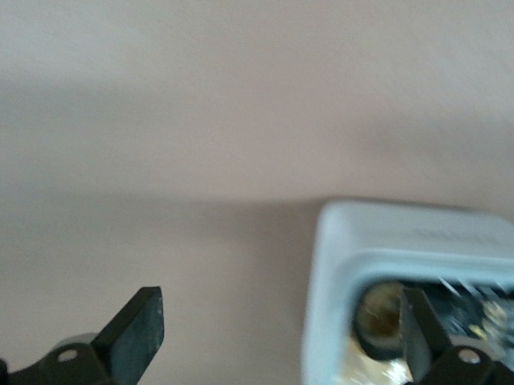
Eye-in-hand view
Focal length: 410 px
**Question:** Does the bin located at 428,239 lie closer than 0.2 m to the tips of the claw?
[A] No
[B] Yes
**Answer:** [B] Yes

**Question:** How far is the small dark tape roll located at 377,316 from the end effector fingertips?
[A] 0.026 m
[B] 0.113 m
[C] 0.237 m
[D] 0.054 m
**Answer:** [D] 0.054 m

